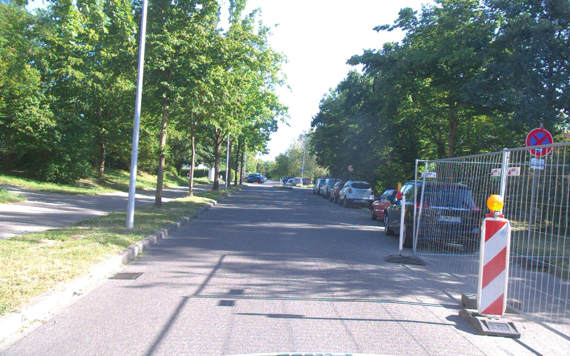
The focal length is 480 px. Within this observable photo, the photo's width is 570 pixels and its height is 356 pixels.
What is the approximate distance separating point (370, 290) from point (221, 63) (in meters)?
13.6

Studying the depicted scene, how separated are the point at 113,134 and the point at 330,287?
26.1 m

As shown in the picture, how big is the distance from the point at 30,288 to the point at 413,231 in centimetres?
850

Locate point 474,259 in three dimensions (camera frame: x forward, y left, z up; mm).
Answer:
(10580, -4089, -1776)

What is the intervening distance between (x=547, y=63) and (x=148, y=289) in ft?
59.4

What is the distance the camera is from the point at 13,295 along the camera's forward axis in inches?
212

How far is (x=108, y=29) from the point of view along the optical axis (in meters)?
5.95

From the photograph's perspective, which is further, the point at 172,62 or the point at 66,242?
the point at 172,62

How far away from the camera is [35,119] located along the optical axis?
1014 inches

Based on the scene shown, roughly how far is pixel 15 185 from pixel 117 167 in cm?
2391

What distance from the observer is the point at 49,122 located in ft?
85.4

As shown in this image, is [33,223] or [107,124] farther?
[107,124]

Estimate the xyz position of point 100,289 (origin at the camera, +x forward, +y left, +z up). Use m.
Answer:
(6.51, 2.57, -1.49)

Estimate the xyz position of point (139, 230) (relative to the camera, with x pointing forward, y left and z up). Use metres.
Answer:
(11.43, 3.58, -1.27)

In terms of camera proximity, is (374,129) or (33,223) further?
(374,129)

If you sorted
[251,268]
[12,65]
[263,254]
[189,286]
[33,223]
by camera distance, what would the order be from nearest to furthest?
[189,286] < [251,268] < [263,254] < [33,223] < [12,65]

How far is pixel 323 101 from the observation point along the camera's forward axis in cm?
6524

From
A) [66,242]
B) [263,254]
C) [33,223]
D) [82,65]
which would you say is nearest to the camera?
[66,242]

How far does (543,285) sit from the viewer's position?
809 centimetres

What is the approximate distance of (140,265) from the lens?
329 inches

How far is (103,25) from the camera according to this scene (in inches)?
235

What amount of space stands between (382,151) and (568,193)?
18.0m

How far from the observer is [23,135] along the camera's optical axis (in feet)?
87.8
